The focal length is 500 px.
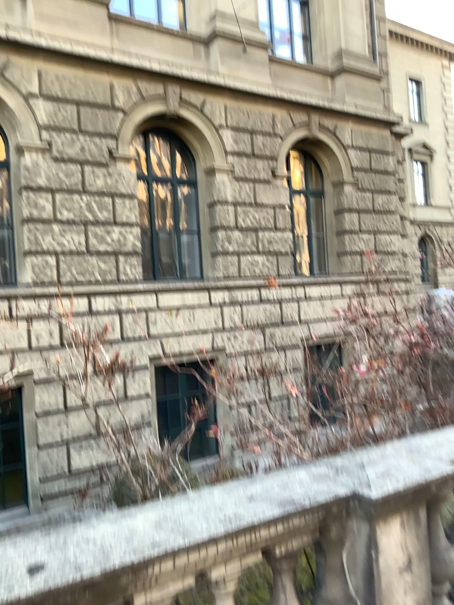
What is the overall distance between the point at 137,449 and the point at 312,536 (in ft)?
2.98

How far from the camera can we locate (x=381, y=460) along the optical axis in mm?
2004

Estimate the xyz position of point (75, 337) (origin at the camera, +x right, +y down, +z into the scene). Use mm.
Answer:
(-550, 154, 1833)

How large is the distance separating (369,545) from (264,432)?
2.04ft

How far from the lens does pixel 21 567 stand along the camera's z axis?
1219 mm

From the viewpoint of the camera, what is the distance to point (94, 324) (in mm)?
2477

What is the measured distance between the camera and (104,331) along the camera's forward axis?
1933mm

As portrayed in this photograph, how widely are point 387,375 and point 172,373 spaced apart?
1.37 m

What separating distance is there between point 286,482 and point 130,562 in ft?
2.08

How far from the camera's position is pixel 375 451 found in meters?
2.13

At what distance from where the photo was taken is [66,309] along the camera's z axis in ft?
7.69

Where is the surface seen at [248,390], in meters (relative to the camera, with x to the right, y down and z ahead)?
(0.10, 0.44, 2.35)

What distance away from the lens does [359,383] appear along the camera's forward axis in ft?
9.30

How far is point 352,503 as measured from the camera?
1.78 m

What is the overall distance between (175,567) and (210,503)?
0.72 ft

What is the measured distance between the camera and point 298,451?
219cm

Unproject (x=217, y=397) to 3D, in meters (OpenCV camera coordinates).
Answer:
(-0.04, 0.44, 2.18)

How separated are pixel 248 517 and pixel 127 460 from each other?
0.90m
